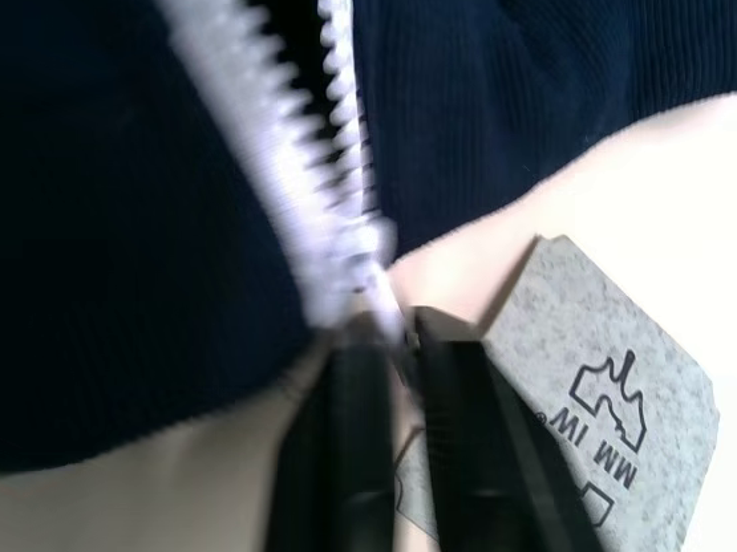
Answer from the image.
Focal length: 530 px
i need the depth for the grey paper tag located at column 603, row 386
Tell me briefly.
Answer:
Depth: 4.9 inches.
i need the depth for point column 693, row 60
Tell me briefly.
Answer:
Depth: 4.7 inches.
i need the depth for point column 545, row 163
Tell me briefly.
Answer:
Depth: 4.4 inches.
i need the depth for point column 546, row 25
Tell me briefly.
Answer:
Depth: 4.4 inches.
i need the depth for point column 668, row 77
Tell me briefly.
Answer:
Depth: 4.9 inches.
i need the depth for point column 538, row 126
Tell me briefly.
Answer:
Depth: 4.4 inches.
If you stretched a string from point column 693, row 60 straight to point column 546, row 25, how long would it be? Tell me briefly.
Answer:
approx 1.4 inches
